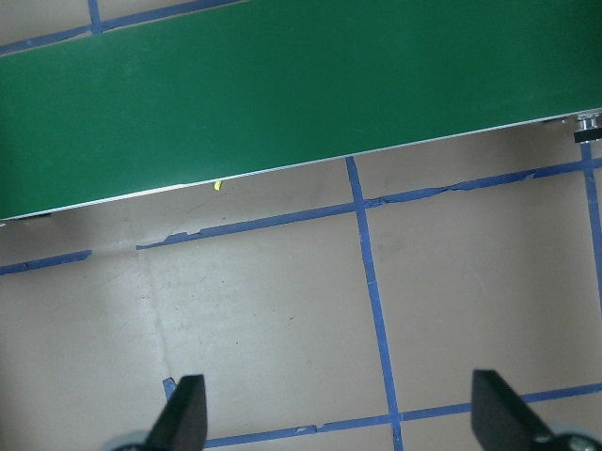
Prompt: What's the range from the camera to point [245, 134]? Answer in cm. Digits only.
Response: 40.1

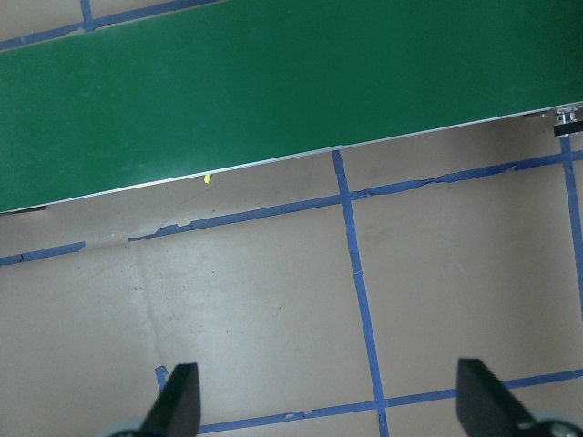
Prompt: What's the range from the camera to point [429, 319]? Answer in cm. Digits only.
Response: 47.8

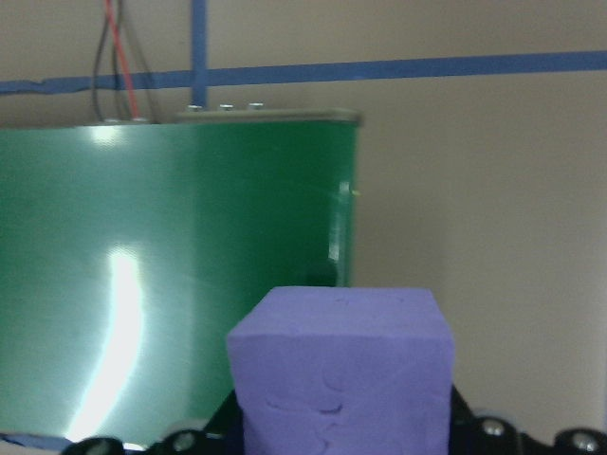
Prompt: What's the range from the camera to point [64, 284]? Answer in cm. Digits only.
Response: 21.2

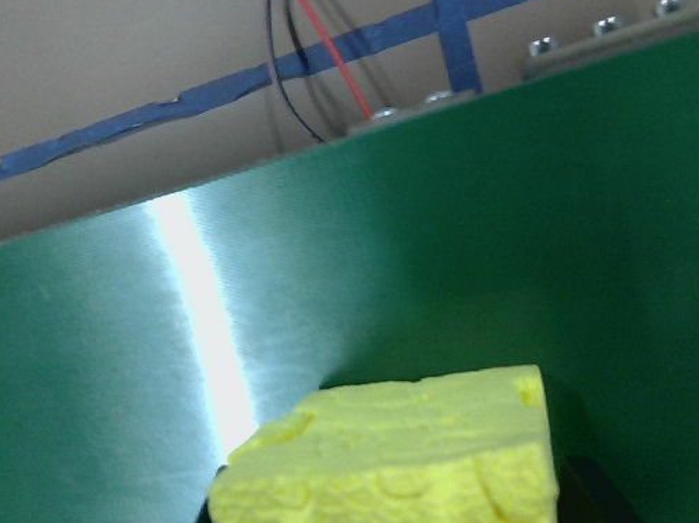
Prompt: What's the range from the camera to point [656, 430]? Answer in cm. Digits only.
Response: 15.7

